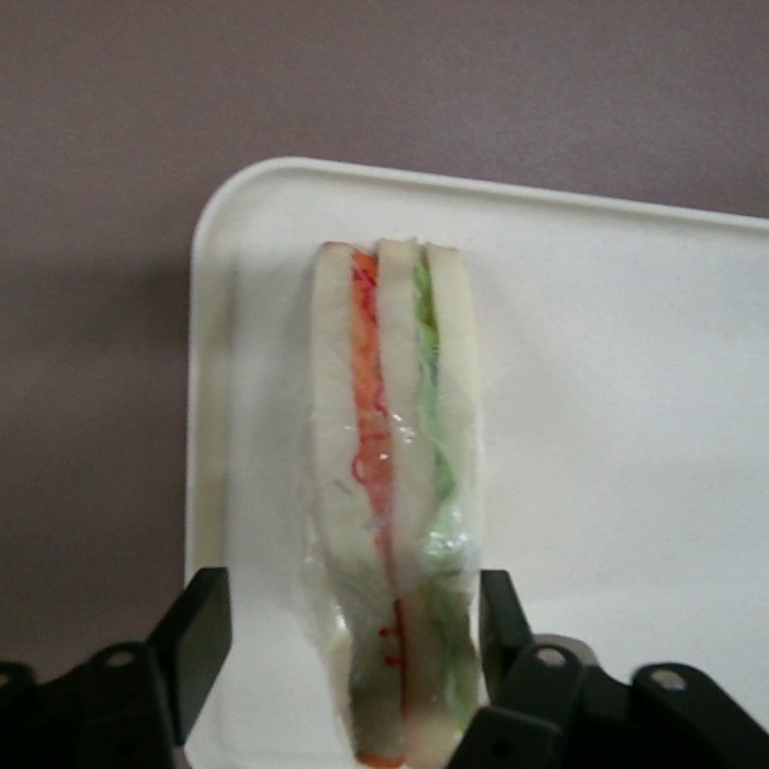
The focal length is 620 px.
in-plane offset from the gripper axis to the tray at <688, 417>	0.121 m right and 0.030 m up
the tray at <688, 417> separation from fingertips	0.148 m
